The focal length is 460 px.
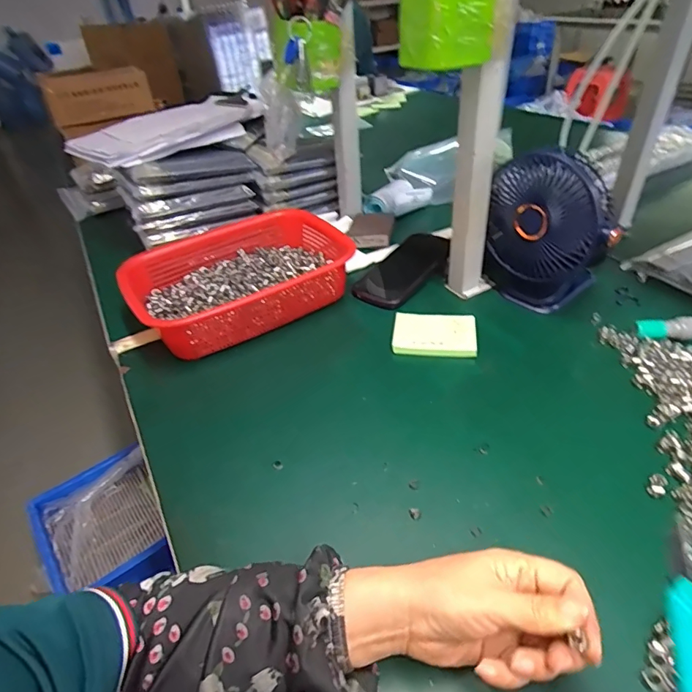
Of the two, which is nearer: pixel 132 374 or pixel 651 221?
pixel 132 374

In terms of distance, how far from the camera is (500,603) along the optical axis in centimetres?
25.4

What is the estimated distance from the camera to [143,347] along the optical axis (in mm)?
609

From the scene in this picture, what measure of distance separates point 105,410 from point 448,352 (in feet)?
6.325

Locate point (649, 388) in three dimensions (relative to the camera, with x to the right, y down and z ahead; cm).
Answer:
(31.2, 4.4, 47.8)

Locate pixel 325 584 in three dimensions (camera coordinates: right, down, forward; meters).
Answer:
(-0.013, 0.146, 0.284)

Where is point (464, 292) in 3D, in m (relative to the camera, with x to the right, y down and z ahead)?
(0.163, -0.074, 0.639)

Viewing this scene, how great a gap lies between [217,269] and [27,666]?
1.656ft

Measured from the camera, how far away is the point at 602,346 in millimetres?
540

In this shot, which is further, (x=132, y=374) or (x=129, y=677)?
(x=132, y=374)

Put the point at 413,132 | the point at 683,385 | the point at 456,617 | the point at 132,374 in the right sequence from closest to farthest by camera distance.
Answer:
the point at 456,617 < the point at 683,385 < the point at 132,374 < the point at 413,132

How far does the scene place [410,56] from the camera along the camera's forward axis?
444 mm

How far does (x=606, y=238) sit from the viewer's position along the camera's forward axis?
49.5 cm

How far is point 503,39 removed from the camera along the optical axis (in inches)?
17.76

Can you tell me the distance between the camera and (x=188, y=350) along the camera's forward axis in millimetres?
563

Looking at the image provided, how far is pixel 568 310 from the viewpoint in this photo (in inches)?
23.60

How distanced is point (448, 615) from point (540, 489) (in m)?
0.184

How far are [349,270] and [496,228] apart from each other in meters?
0.225

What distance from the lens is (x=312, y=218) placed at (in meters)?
0.723

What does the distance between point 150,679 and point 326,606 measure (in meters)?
0.108

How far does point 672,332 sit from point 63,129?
1655mm

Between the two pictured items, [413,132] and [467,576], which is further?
[413,132]

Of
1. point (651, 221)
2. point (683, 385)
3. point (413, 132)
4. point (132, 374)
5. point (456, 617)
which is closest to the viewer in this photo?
point (456, 617)
